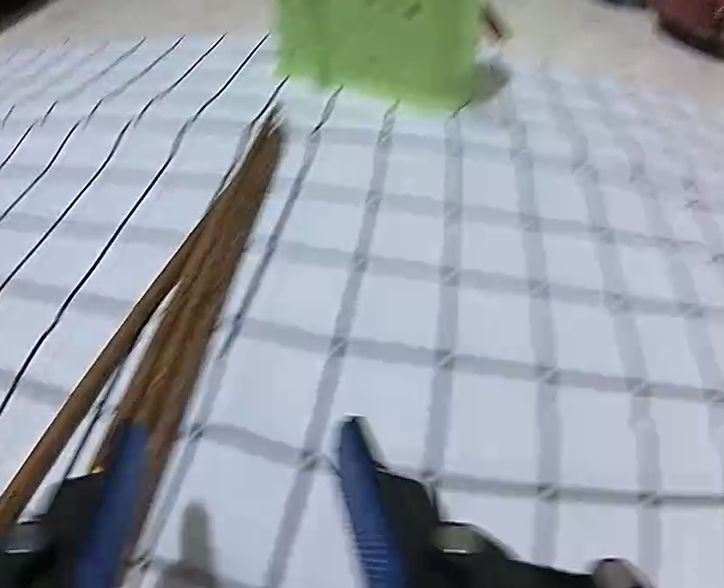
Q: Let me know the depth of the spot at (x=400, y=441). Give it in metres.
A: 0.175 m
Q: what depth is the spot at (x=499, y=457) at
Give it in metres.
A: 0.172 m
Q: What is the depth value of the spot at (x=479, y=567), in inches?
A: 3.0 in
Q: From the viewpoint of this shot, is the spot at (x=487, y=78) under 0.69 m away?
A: yes
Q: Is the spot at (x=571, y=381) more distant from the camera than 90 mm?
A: yes
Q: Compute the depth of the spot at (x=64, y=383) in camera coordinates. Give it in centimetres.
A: 18.0 cm
